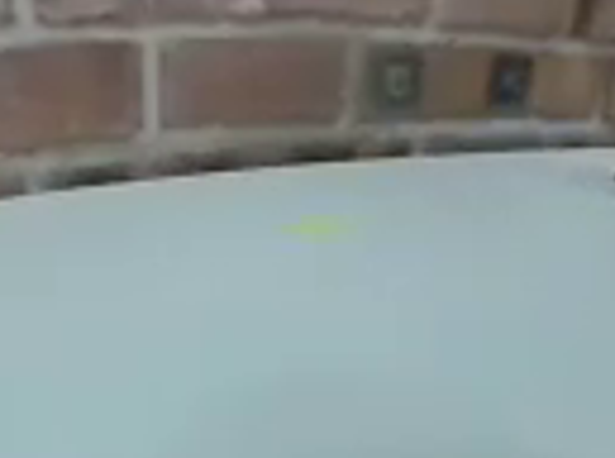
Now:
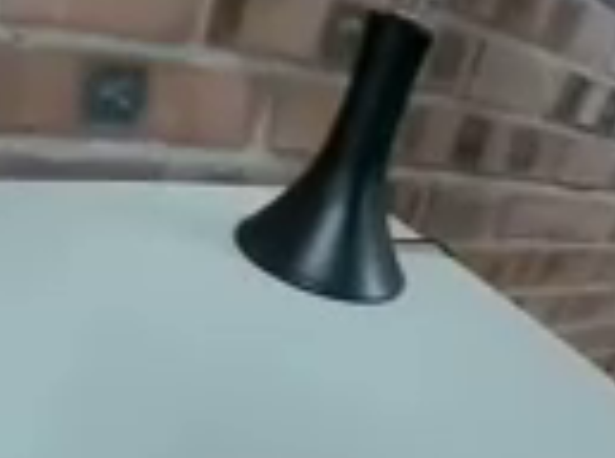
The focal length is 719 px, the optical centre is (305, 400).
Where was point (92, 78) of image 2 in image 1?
[497, 70]
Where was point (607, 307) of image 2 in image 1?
out of view
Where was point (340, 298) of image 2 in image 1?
out of view
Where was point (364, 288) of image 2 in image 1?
out of view
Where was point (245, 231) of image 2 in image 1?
out of view
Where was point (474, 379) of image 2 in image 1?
out of view
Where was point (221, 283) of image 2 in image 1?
out of view
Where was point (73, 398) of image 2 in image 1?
out of view
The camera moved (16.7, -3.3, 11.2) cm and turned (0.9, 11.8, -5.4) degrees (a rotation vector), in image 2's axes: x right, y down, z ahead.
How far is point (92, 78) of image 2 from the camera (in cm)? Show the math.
Match in image 1: (497, 70)
Lens distortion: too large to triangulate
Estimated depth ~ 35.8 cm
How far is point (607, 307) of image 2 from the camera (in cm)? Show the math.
Match in image 1: out of view, so can't triangulate
Estimated depth ~ 94.2 cm
